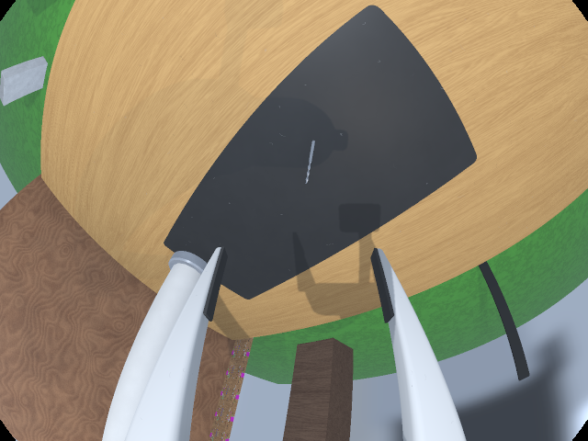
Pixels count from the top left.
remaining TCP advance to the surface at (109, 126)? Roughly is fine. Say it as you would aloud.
eighteen centimetres
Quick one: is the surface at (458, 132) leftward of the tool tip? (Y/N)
N
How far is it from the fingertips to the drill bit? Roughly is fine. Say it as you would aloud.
fourteen centimetres
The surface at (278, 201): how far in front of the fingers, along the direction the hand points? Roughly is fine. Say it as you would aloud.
fourteen centimetres
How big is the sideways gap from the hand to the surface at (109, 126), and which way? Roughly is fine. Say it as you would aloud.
twenty-eight centimetres to the left
